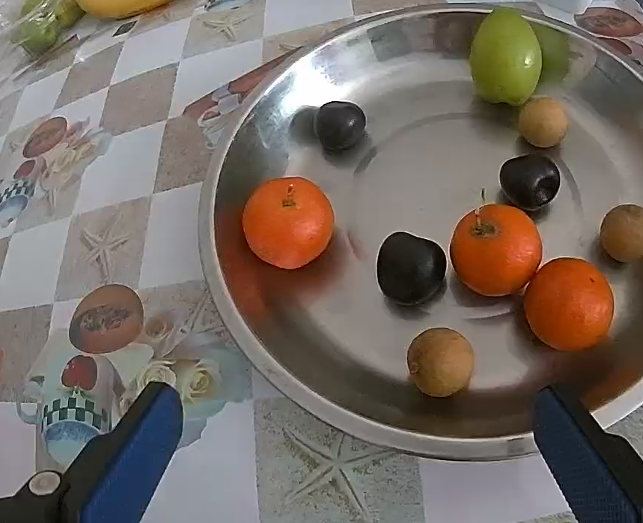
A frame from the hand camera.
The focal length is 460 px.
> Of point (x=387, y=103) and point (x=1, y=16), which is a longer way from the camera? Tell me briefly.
The more distant is point (x=1, y=16).
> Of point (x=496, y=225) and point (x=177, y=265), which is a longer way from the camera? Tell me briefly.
The more distant is point (x=177, y=265).
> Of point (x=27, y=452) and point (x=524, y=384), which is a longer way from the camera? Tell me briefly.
The more distant is point (x=27, y=452).
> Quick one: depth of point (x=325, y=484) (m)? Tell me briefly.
I'd say 0.167 meters.
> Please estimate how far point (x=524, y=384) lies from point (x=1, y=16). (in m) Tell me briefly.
Best guess: 0.691 meters.
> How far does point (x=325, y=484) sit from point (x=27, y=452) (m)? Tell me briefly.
Close to 0.170 meters.
